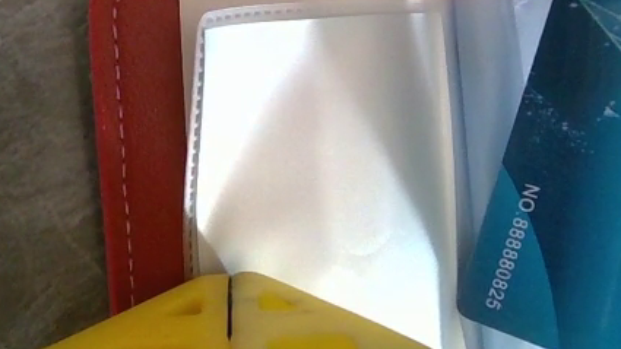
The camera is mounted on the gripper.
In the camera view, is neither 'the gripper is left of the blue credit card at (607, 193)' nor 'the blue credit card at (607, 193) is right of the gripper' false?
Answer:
yes
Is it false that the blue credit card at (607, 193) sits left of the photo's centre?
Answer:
yes
